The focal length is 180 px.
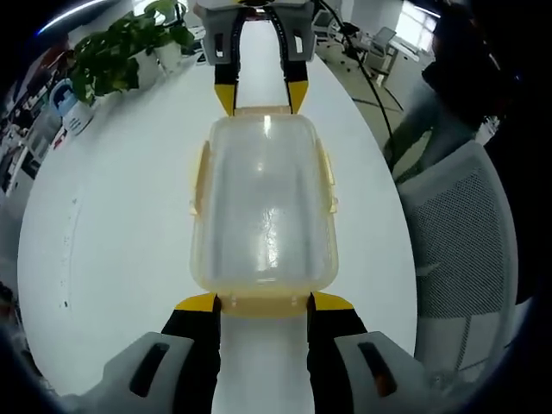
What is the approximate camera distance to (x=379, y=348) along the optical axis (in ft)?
0.151

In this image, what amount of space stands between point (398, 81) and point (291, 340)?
2.861m

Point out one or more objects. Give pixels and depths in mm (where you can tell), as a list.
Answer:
- end latch (263, 305): 105 mm
- grey mesh chair (466, 232)
- clear plastic container (263, 207)
- potted plant (129, 47)
- white table (112, 224)

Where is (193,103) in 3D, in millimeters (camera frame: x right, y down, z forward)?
(-160, -216, 305)

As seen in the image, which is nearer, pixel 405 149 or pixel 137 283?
pixel 137 283

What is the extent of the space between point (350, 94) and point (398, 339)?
7.172 feet

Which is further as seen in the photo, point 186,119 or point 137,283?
point 186,119

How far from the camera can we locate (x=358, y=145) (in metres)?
0.274

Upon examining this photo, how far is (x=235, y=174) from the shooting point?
0.554 ft

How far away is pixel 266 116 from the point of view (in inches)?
7.18

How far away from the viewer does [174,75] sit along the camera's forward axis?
37.4 centimetres

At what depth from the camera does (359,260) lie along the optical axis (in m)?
0.199

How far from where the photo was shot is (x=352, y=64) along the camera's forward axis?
2094mm

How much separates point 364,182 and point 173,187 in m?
0.274

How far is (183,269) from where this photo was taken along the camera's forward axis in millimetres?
187

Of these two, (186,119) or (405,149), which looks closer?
(186,119)

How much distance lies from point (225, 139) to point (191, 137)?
13.3 cm

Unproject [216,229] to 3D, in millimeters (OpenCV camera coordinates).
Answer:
(-49, 18, 156)
